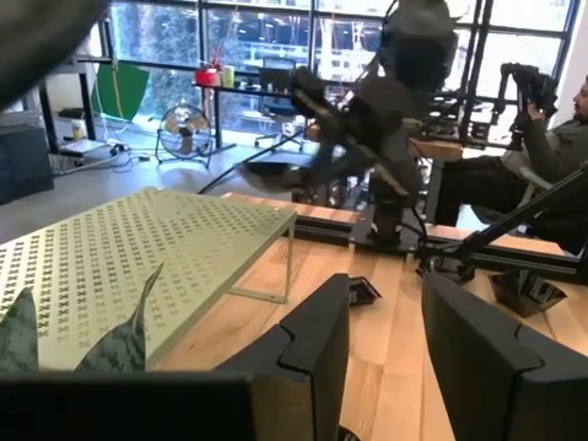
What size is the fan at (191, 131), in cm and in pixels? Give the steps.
Real size ≈ 53.6 cm
Endpoints: (158, 134), (210, 130)
Apparent size = √((210 − 158)² + (134 − 130)²) = 52 px
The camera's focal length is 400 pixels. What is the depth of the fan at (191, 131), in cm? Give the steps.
Distance from the camera = focal length × real size ÷ apparent size = 400 × 53.6 ÷ 52 = 412.3 cm
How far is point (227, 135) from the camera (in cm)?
463.8
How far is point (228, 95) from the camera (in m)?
4.507
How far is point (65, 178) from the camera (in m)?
3.338
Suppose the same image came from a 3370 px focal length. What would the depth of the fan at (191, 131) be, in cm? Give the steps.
Distance from the camera = focal length × real size ÷ apparent size = 3370 × 53.6 ÷ 52 = 3473.7 cm
